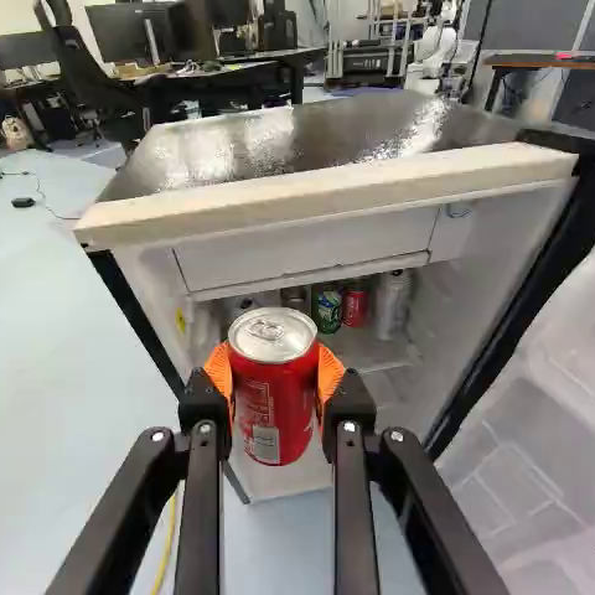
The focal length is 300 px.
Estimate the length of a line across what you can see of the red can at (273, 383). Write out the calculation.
True size ≈ 11.0 cm
Endpoints: (273, 308), (273, 465)
Size in pixels = 465 - 308 = 157 px
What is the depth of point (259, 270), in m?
0.381
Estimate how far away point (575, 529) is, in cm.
30.4
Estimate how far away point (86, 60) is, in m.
1.528
